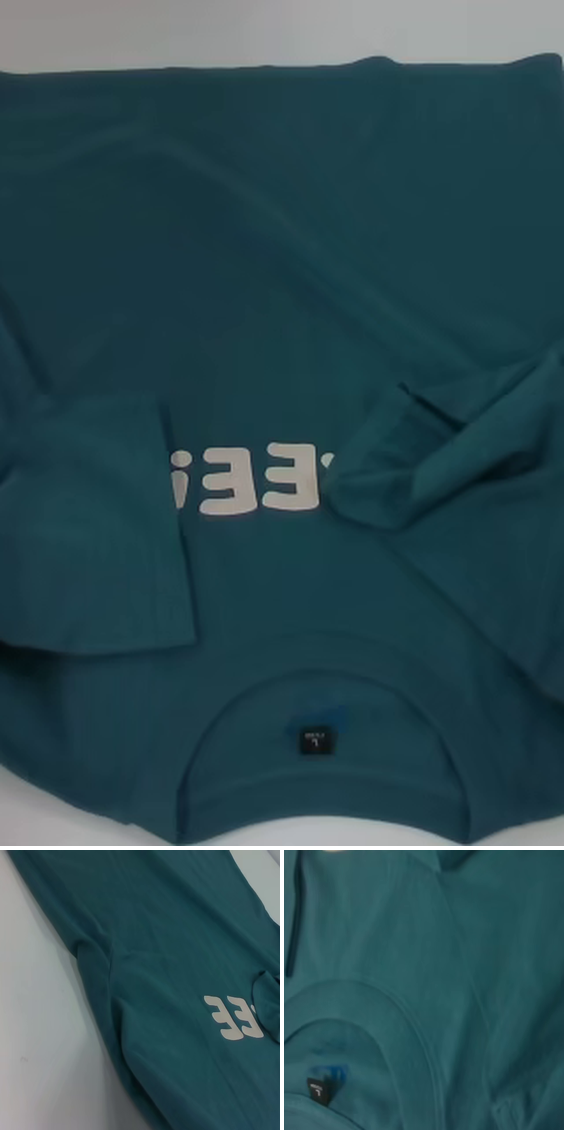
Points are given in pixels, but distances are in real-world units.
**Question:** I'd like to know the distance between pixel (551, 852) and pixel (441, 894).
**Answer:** Around 0.065 m.

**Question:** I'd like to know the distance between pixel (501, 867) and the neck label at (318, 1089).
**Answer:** Around 0.160 m.

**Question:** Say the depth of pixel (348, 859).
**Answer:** Around 0.322 m.

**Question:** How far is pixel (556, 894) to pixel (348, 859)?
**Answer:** Around 0.156 m.

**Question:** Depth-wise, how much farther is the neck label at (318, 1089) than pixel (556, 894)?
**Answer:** Around 0.070 m.

